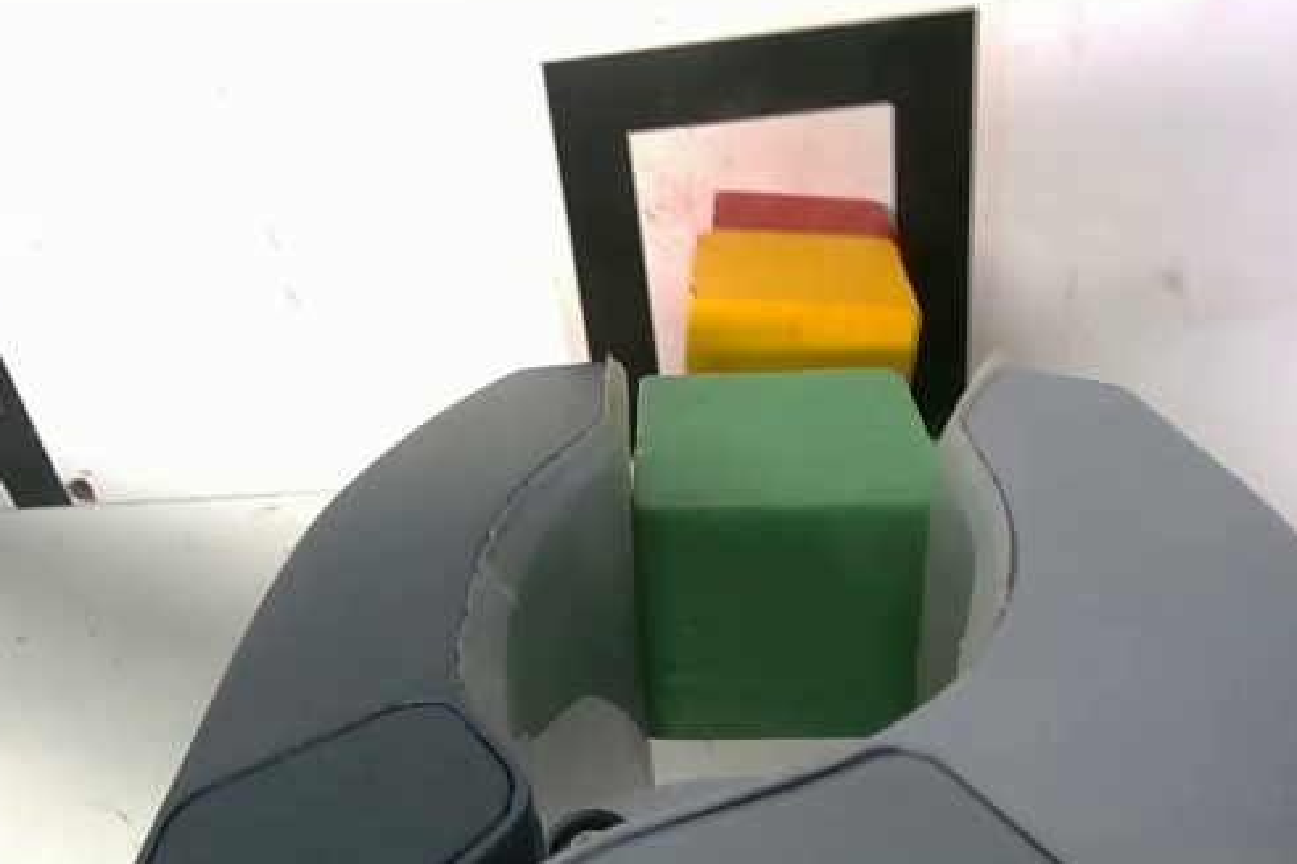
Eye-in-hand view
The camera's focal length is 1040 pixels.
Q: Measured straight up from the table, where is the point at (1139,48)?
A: Its height is 0.0 centimetres.
